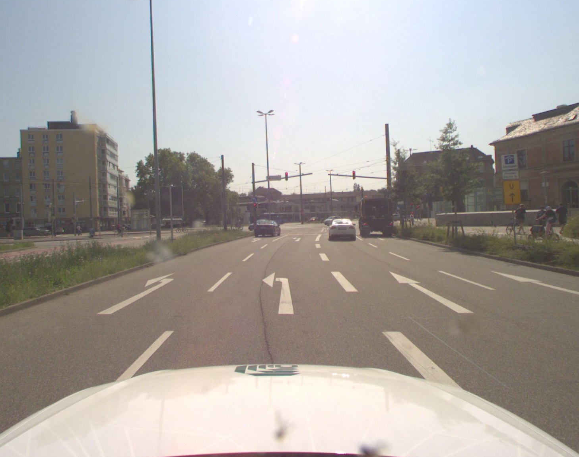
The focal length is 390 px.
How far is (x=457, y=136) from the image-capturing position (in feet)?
66.5

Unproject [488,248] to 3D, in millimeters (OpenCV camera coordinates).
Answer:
(7454, 730, 15220)

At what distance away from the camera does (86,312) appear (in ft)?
20.5

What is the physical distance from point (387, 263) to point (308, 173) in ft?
89.9

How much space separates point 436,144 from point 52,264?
1850 cm

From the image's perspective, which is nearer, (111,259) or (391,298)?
(391,298)

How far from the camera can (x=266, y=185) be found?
39.7 m

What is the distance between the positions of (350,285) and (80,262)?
26.0ft

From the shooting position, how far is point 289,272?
11102mm

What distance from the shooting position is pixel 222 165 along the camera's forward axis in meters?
33.5

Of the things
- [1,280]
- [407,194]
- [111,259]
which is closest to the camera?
[1,280]

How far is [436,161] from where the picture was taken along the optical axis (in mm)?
20890

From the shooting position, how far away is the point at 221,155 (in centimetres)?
3350

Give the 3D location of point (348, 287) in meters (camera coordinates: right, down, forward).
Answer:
(1.26, 1.28, 8.65)

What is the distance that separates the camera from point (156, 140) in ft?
57.3

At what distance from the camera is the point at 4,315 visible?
605cm

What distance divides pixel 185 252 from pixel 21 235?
44043 millimetres

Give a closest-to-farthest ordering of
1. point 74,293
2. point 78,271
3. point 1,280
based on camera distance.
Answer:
point 1,280 → point 74,293 → point 78,271

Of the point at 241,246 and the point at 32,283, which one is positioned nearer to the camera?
the point at 32,283

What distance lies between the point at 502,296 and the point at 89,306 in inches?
305

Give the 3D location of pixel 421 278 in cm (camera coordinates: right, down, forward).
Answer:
(326, 123, 999)

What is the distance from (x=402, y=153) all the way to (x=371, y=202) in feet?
14.6

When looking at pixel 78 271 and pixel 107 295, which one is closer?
pixel 107 295
